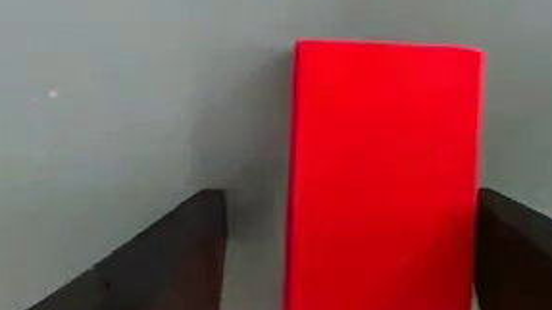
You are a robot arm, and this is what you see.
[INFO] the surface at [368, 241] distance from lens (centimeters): 9
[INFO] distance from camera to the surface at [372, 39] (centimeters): 11
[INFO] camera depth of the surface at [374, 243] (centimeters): 9
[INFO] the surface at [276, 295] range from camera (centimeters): 11
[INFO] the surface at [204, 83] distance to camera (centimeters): 11
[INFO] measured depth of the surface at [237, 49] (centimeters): 11
